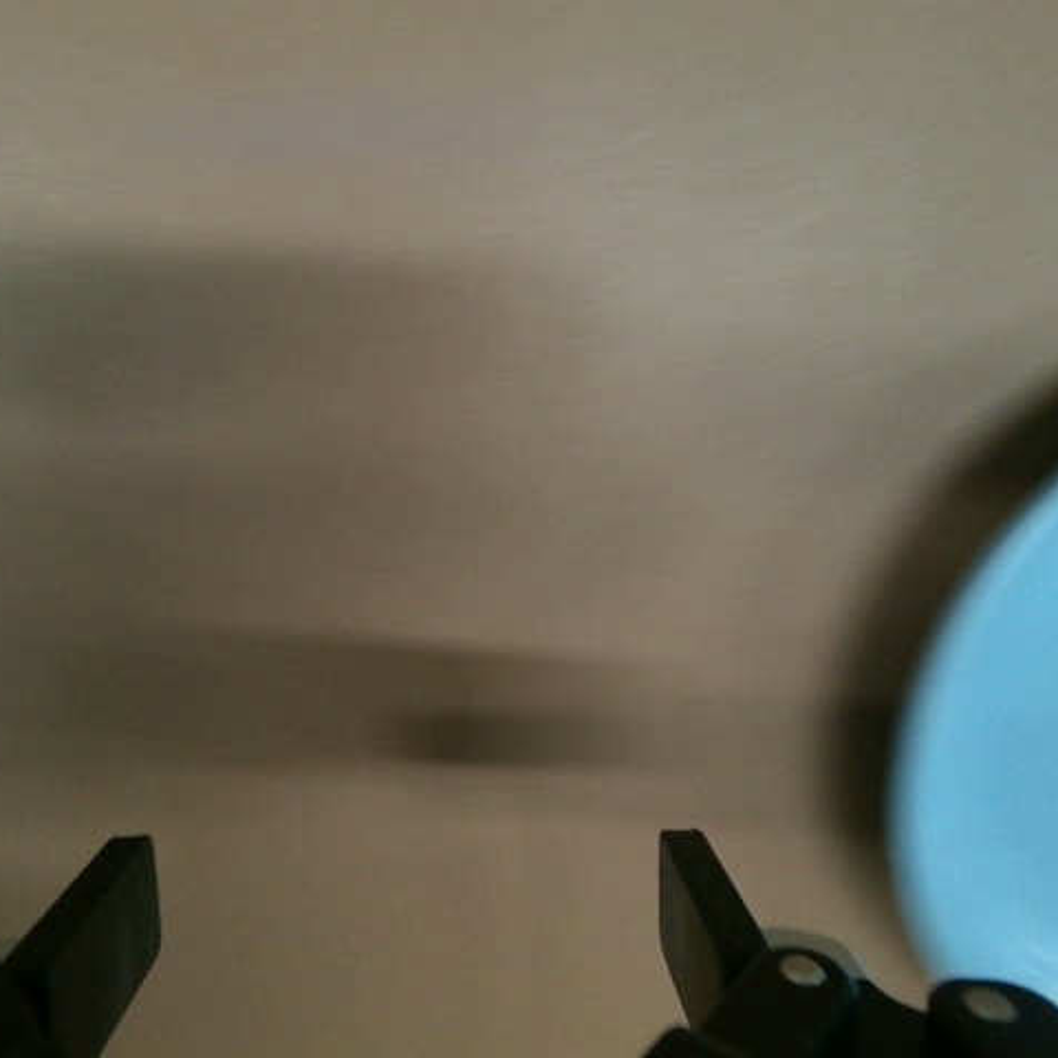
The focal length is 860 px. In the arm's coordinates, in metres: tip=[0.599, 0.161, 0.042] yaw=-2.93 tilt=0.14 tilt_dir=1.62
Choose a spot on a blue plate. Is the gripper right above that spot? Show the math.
Blue plate: pixel (1030, 754)
Going straight down, the gripper lands at: (422, 729)
Gap right in the image ≈ 0.147 m
Gap up in the image ≈ -0.007 m
Image right, in the arm's axes = (cos(yaw), sin(yaw)) = (cos(-2.93), sin(-2.93)) = (-0.978, -0.210)
Image up, in the arm's axes = (-sin(yaw), cos(yaw)) = (0.210, -0.978)
Move = gap right × image right + gap up × image up = 0.147 × (-0.978, -0.210) + (-0.007) × (0.210, -0.978) = (-0.145, -0.024) m
Target = tip + move = (0.599, 0.161) + (-0.145, -0.024) = (0.454, 0.137) m
Length of the move = √((-0.145)² + (-0.024)²) = 0.147 m
Lined up (within 0.02 m)? 0.147 ≥ 0.02, so no
